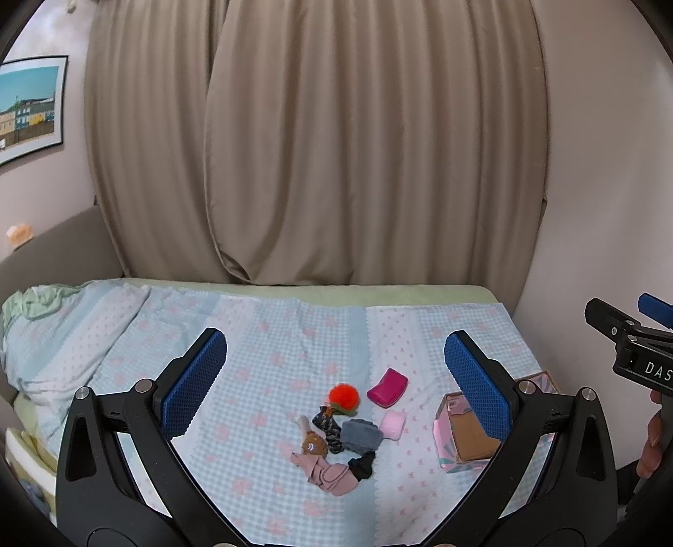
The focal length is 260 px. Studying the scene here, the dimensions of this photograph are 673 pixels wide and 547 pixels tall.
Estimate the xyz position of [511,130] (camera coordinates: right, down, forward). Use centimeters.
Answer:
(65.7, -49.4, 71.0)

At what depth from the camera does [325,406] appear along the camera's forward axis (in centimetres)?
55.3

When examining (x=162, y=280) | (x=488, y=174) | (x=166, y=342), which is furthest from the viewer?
(x=162, y=280)

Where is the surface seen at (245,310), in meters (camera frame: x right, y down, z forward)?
(-0.342, 0.182, 0.912)

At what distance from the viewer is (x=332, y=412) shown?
54.0cm

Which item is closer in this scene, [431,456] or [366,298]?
[431,456]

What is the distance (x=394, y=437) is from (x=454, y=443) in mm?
145

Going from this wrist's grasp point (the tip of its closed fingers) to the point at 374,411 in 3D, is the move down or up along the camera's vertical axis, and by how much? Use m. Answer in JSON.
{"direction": "down", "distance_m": 0.333}

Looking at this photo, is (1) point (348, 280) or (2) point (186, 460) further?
(1) point (348, 280)

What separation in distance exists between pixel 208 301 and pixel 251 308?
199 mm

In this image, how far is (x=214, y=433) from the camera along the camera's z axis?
0.466 meters

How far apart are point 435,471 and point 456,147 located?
991 mm

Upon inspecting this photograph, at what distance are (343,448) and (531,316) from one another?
0.917m

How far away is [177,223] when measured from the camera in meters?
0.887

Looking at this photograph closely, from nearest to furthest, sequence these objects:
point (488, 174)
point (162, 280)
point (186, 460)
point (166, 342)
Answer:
point (186, 460) < point (166, 342) < point (488, 174) < point (162, 280)

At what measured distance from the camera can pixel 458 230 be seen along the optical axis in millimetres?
946

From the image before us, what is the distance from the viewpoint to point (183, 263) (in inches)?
38.05

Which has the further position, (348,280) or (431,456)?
(348,280)

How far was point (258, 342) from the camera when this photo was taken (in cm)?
76.7

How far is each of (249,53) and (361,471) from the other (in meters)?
1.197

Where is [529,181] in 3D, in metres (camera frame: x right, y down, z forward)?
(0.764, -0.316, 0.775)

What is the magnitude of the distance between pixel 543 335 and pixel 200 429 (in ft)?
3.907

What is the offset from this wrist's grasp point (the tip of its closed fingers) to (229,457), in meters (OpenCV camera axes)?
(-0.240, 0.401, 0.286)

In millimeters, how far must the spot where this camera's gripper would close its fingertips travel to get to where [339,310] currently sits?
807

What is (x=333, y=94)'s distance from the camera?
0.713 meters

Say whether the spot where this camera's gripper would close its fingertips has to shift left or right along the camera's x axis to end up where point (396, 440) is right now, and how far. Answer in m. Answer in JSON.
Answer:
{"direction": "right", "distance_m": 0.136}

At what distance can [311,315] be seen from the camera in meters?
0.898
